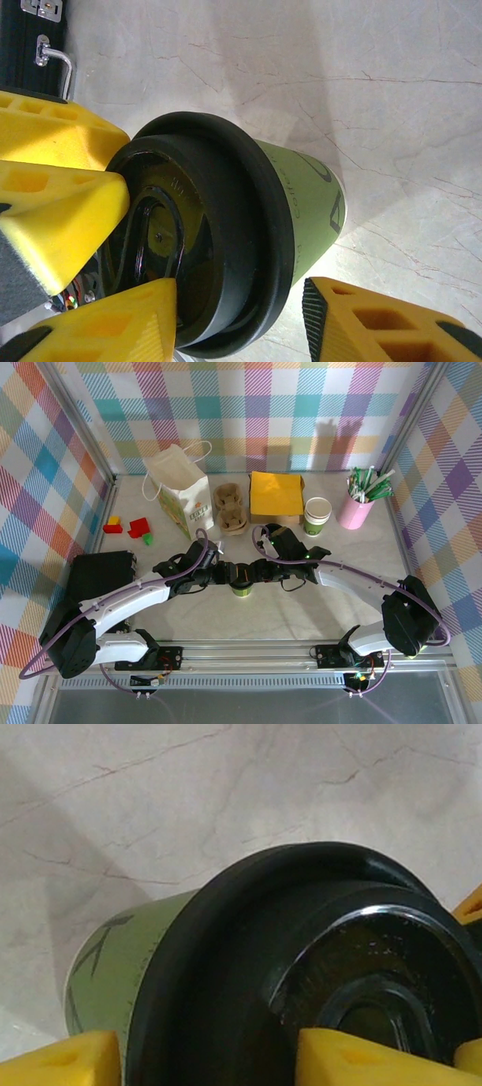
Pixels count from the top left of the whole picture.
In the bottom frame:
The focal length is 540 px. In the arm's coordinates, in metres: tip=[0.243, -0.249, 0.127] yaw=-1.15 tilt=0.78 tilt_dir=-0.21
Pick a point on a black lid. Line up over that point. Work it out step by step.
Black lid: pixel (320, 980)
Going straight down, the gripper lands at: (207, 1059)
Gap right in the picture ≈ 0.017 m
Gap up in the picture ≈ 0.013 m
Picture right, in the arm's axes = (cos(yaw), sin(yaw)) = (cos(-1.15), sin(-1.15)) = (0.408, -0.913)
Picture up, in the arm's axes = (-sin(yaw), cos(yaw)) = (0.913, 0.408)
Move = gap right * picture right + gap up * picture up = 0.017 * (0.408, -0.913) + 0.013 * (0.913, 0.408) = (0.019, -0.010) m
New position = tip + move = (0.243, -0.249) + (0.019, -0.010) = (0.262, -0.259) m
Length of the move = sqrt(0.019^2 + (-0.010)^2) = 0.021 m
Already lined up (within 0.02 m)? 0.021 >= 0.02, so no
